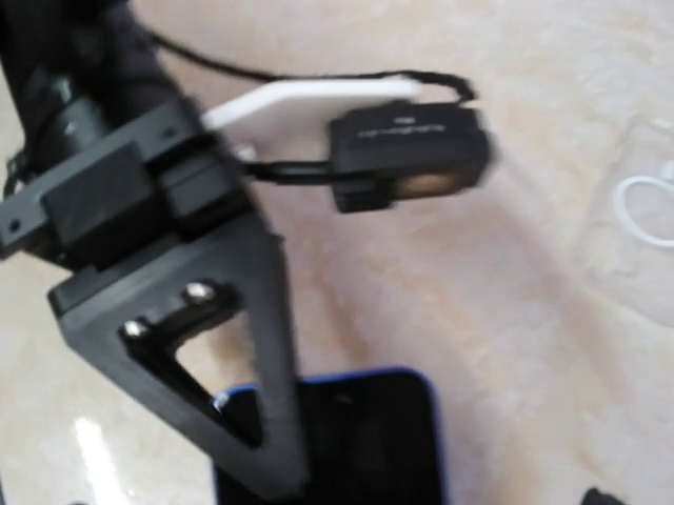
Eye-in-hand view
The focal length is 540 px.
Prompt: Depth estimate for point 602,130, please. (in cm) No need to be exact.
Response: Its depth is about 34 centimetres.

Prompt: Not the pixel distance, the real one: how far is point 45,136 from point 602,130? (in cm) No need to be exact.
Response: 33 centimetres or so.

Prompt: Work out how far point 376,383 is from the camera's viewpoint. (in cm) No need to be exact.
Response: About 16 centimetres.

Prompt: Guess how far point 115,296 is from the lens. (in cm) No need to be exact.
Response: Roughly 14 centimetres.

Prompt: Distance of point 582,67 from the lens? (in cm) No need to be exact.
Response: Roughly 37 centimetres from the viewpoint.

